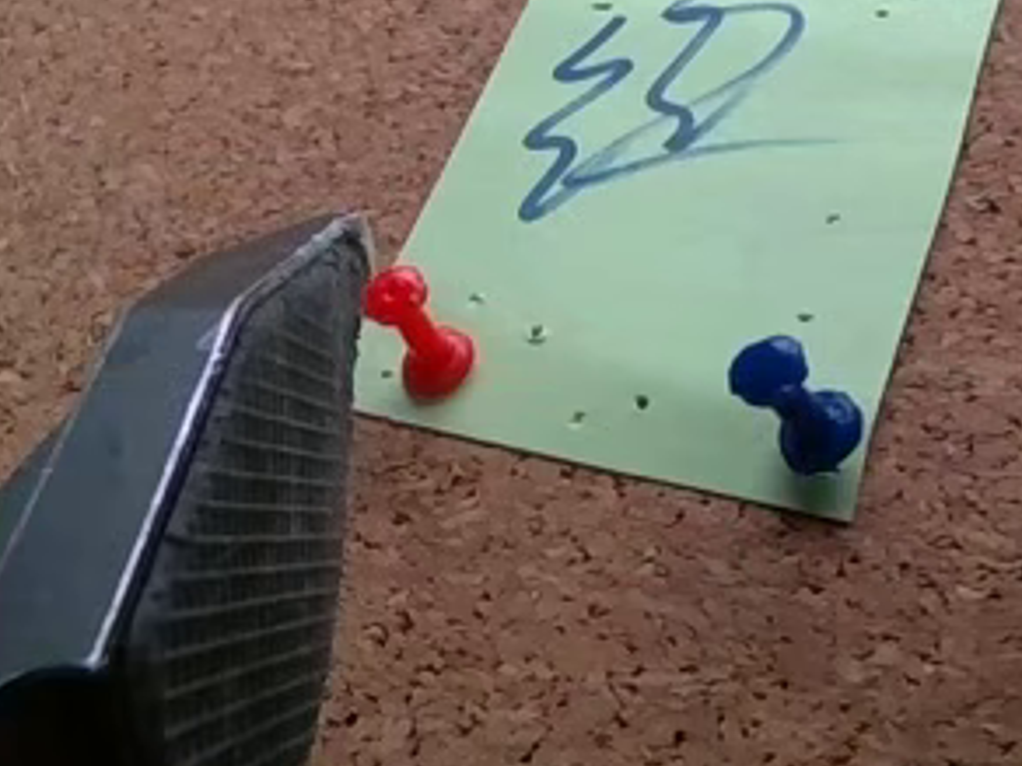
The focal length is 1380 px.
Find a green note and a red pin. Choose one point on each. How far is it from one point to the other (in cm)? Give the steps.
Green note: pixel (698, 187), depth ~ 14.4 cm
Red pin: pixel (418, 330), depth ~ 12.9 cm
Gap across the image ~ 3.1 cm
Depth gap = 14.4 - 12.9 = 1.5 cm
Distance = sqrt(gap across the image**2 + depth gap**2) = sqrt(3.1**2 + 1.5**2) = 3.4 cm
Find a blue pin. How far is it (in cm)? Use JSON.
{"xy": [799, 403], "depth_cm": 11.7}
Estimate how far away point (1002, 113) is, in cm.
14.3
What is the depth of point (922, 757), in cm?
10.4
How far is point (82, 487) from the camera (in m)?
0.067
